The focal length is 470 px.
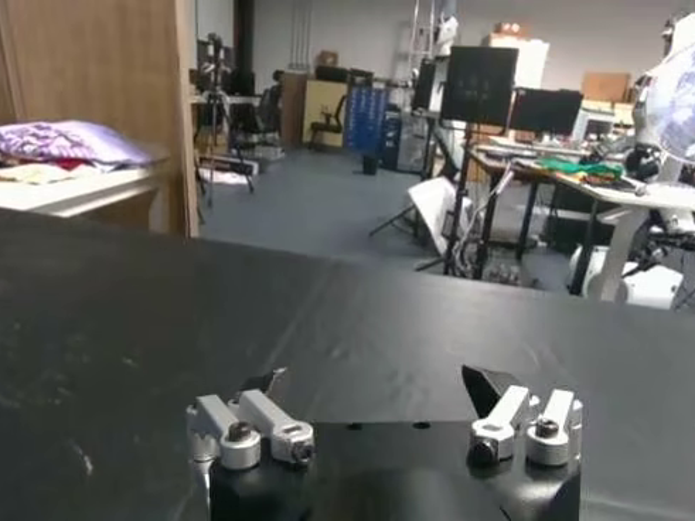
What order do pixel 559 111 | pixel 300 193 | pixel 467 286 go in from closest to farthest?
pixel 467 286 < pixel 559 111 < pixel 300 193

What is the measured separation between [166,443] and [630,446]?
0.332 metres

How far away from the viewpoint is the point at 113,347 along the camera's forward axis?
1.315 ft

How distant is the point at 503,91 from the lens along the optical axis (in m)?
1.987

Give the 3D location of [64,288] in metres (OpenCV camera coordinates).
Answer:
(-0.299, 0.029, 0.493)

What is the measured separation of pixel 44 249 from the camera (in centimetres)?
58.5

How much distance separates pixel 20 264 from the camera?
21.22 inches

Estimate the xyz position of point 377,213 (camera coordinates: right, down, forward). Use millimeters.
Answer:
(266, -421, 4179)

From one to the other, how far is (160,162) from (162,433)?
3.337ft

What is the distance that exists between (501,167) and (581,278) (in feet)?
2.220

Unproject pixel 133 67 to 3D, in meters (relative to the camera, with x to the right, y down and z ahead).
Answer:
(-0.647, -0.583, 1.419)

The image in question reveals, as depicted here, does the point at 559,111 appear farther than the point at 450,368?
Yes

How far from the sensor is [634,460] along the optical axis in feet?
1.066

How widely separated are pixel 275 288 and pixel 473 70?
1.859 m

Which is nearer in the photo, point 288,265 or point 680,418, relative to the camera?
point 680,418

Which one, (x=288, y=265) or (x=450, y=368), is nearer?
(x=450, y=368)

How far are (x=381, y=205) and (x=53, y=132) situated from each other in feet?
11.728

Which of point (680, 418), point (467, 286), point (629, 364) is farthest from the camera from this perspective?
point (467, 286)

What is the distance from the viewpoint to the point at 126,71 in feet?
4.665

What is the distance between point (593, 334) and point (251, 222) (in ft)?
10.657

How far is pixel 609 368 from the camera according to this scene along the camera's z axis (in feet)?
1.440

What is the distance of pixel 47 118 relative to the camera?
4.724 ft

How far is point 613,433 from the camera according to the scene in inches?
13.82
